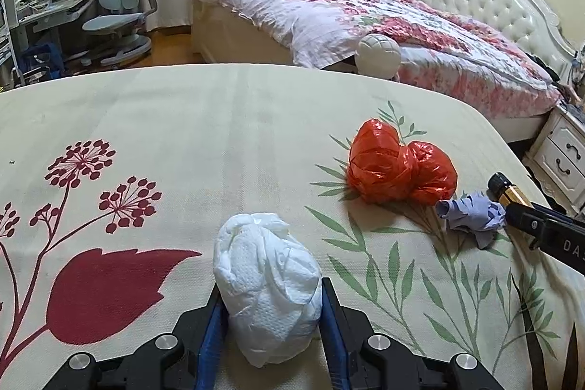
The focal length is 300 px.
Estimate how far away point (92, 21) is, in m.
1.513
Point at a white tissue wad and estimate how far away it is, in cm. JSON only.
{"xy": [267, 275], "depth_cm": 9.0}
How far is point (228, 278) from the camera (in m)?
0.092
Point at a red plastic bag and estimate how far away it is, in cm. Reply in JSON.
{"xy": [386, 169], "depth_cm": 15.0}
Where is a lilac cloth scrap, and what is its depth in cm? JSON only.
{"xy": [477, 214], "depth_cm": 15.5}
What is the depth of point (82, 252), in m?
0.133
